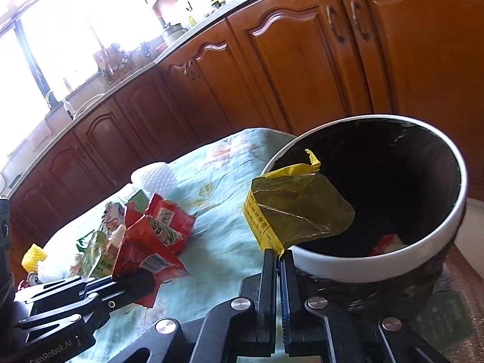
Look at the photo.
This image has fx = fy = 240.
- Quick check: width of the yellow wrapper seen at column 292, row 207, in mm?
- I'd say 53 mm.
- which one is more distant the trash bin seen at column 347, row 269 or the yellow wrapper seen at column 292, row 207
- Farther: the trash bin
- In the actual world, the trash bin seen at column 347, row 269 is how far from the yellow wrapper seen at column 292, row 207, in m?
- Roughly 0.064 m in a straight line.
